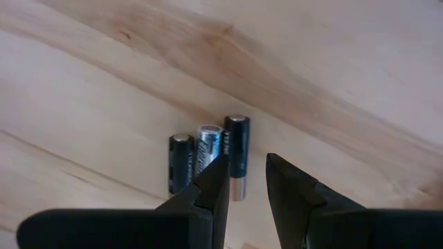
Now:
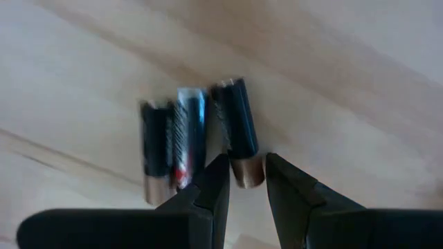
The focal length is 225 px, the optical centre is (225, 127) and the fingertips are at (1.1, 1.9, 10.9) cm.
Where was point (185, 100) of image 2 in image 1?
[205, 135]
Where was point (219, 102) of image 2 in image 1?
[228, 132]
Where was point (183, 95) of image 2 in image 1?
[204, 131]
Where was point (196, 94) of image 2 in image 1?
[214, 130]
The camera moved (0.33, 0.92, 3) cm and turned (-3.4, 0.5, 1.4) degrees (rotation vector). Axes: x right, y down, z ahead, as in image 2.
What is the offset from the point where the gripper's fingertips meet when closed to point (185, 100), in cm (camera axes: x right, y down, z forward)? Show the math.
In image 1: (205, 135)
Lens distortion: small
Corrected for the turn = (205, 135) rotated by (3.4, -0.5, -1.4) degrees = (203, 122)
Parallax in y = 122 − 100 = 22 px
Pixels from centre = 122 − 127 = -5 px
Depth = (focal length × move down − pixels from centre × move ahead) ÷ parallax = (225 × 0.92 − (-5) × 3) ÷ 22 = (207 − (-15)) ÷ 22 = 222 ÷ 22 = 10.1 cm
Right of the camera = (x − centre x) × depth ÷ focal length = (185 − 225) × 10.1 ÷ 225 = -1.8 cm
Down from the camera = (y − centre y) × depth ÷ focal length = (100 − 127) × 10.1 ÷ 225 = -1.2 cm
From the fingertips = (right, down, depth) − fingertips = (-1.8, -1.2, 10.1) − (1.1, 1.9, 10.9) = (-2.9, -3.1, -0.8) cm
Is that point where the fingertips would close? no
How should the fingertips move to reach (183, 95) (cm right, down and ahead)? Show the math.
In image 1: (204, 131)
Lens distortion: small
Corrected for the turn = (204, 131) rotated by (3.4, -0.5, -1.4) degrees = (202, 118)
Parallax in y = 118 − 95 = 23 px
Pixels from centre = 118 − 127 = -9 px
Depth = (focal length × move down − pixels from centre × move ahead) ÷ parallax = (225 × 0.92 − (-9) × 3) ÷ 23 = (207 − (-27)) ÷ 23 = 234 ÷ 23 = 10.2 cm
Right of the camera = (x − centre x) × depth ÷ focal length = (183 − 225) × 10.2 ÷ 225 = -1.9 cm
Down from the camera = (y − centre y) × depth ÷ focal length = (95 − 127) × 10.2 ÷ 225 = -1.5 cm
From the fingertips = (right, down, depth) − fingertips = (-1.9, -1.5, 10.2) − (1.1, 1.9, 10.9) = (-3.0, -3.4, -0.7) cm
Is that point where the fingertips would close? no
